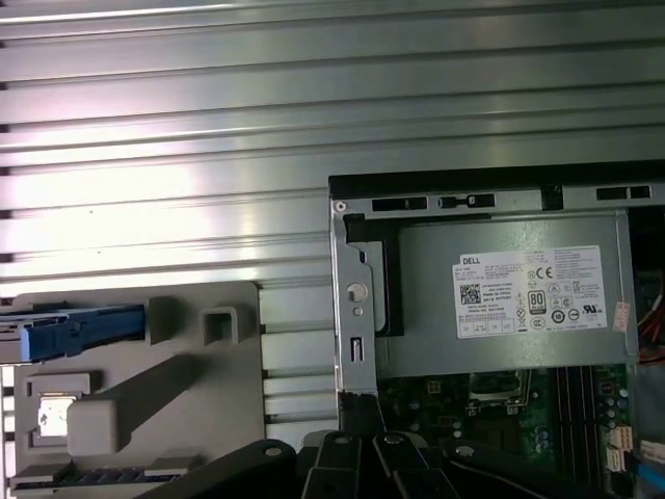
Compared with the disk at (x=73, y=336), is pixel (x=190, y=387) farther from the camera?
yes

